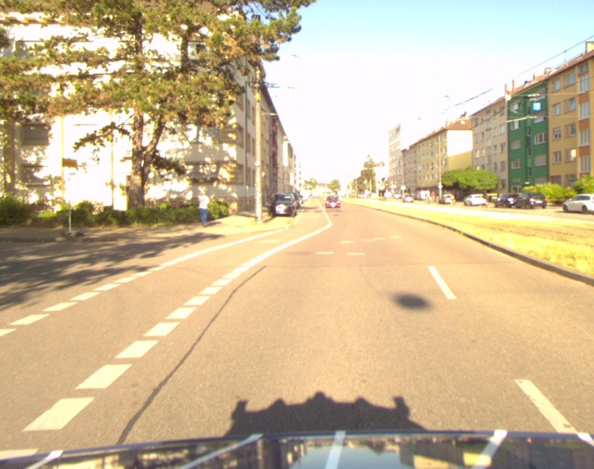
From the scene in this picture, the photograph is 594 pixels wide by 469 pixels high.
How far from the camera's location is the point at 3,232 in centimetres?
2217

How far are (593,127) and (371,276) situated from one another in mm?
47421

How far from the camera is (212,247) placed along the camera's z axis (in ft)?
52.6

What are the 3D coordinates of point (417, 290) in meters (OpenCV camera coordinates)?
(2.14, 0.98, 8.23)

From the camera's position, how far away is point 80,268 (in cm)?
1207

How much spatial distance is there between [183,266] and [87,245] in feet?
24.7

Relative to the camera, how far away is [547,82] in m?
54.6

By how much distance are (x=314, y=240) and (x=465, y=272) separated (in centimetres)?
773

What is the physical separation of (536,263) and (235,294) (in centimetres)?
640

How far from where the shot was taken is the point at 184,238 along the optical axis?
767 inches

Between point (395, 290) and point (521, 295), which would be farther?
point (395, 290)

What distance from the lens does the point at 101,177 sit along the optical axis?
123 ft

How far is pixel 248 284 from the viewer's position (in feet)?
29.6

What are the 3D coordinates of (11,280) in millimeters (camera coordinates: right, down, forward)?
(-5978, 927, 10818)

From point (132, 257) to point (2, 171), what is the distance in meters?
30.1

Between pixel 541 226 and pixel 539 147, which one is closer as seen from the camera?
pixel 541 226

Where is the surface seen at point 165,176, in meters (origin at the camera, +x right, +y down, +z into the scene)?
(-7.89, -3.65, 29.67)

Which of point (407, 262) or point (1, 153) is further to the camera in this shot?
point (1, 153)

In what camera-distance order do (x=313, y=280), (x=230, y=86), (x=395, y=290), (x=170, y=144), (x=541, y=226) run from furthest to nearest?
(x=170, y=144)
(x=230, y=86)
(x=541, y=226)
(x=313, y=280)
(x=395, y=290)

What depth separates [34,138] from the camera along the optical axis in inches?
1478

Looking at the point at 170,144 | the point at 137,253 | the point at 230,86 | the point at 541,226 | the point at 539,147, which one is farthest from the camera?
the point at 539,147

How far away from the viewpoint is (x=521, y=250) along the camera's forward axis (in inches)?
464

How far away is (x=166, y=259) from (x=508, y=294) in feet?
29.4
